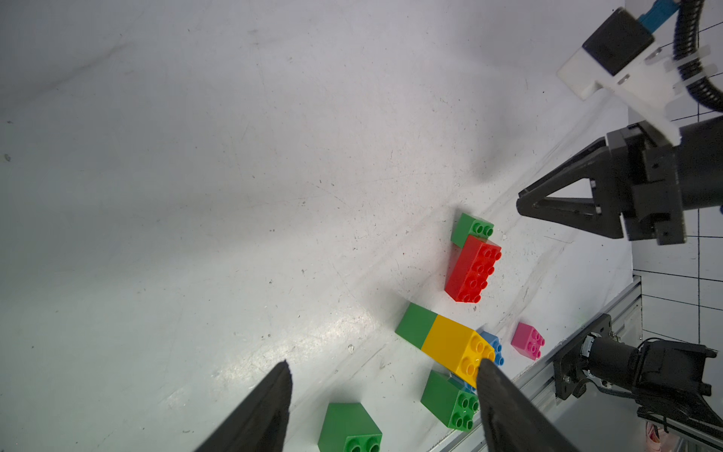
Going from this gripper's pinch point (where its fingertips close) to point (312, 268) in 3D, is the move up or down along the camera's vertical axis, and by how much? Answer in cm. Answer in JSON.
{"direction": "up", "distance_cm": 2.0}

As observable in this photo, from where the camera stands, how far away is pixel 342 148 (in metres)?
0.212

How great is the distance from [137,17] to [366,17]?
0.523 ft

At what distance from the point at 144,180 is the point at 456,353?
228mm

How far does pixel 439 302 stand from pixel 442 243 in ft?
0.193

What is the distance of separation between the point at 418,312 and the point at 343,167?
14.0 cm

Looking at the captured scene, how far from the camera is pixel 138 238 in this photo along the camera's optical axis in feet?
0.486

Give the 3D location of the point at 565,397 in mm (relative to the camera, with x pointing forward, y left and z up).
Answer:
(395, -298, -248)

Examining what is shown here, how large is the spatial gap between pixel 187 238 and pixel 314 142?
107 millimetres

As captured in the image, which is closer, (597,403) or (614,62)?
(614,62)

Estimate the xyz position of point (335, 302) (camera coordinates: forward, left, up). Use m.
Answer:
(0.212, 0.032, -0.059)

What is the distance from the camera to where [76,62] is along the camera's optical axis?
13.5 centimetres

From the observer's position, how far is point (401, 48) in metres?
0.239

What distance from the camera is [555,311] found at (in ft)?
1.303

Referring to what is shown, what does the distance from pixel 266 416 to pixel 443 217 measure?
233 millimetres

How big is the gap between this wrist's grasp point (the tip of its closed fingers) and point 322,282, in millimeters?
118

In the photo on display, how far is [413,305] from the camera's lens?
0.245 meters

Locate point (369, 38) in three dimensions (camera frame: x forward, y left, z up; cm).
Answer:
(22.1, 0.4, 15.4)

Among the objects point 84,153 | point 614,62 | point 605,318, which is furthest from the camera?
point 605,318

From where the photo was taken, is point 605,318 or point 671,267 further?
point 671,267

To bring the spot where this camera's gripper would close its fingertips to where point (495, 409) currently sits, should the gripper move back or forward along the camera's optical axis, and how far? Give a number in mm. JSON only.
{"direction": "back", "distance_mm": 22}

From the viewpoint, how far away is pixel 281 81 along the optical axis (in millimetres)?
186

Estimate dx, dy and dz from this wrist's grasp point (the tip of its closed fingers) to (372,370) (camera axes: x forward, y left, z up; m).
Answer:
(0.136, 0.001, -0.071)

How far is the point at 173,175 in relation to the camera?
0.156m

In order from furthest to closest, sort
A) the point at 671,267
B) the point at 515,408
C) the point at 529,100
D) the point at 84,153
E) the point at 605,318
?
the point at 671,267
the point at 605,318
the point at 529,100
the point at 84,153
the point at 515,408

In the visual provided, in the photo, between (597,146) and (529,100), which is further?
(529,100)

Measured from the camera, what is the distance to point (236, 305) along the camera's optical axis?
175 millimetres
